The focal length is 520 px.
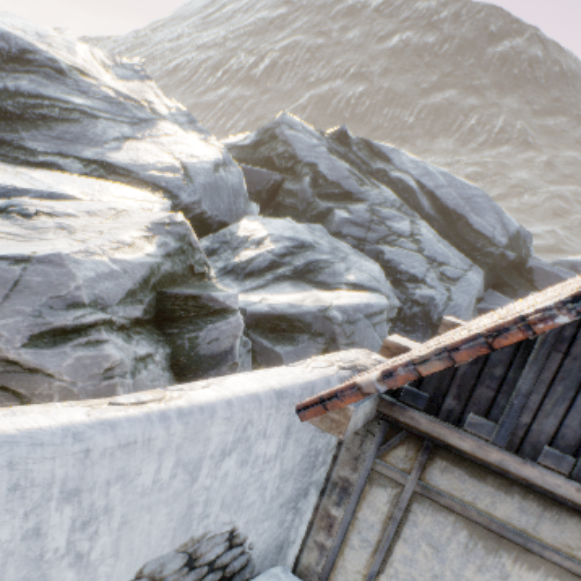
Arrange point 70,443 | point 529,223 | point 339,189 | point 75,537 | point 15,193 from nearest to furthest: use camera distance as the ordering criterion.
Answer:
1. point 70,443
2. point 75,537
3. point 15,193
4. point 339,189
5. point 529,223

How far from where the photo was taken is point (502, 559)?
3820 mm

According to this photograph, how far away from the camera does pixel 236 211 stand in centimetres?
1699

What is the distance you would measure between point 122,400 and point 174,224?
18.5 ft

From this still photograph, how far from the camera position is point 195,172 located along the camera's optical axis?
15.2 meters

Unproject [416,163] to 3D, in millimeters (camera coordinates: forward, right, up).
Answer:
(24688, 5496, 5426)

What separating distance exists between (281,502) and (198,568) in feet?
3.25

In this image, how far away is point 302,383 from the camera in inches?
164

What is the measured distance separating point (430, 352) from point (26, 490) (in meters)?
2.38

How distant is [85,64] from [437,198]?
1452 cm

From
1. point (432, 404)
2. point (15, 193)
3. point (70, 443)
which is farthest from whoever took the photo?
point (15, 193)

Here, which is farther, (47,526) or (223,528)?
(223,528)

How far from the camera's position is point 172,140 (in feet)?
54.9

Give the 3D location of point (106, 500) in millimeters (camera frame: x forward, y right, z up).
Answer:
(2809, -1075, -1223)

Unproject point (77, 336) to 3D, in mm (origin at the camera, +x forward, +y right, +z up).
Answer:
(5704, -2412, -536)

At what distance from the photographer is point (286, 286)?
45.8ft

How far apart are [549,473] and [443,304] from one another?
50.2 ft

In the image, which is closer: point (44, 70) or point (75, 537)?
point (75, 537)

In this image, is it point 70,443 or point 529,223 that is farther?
point 529,223

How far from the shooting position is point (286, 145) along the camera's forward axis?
22761 mm

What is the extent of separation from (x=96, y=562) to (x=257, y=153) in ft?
72.8

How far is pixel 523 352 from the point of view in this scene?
11.6 ft

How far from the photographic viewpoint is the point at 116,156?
563 inches
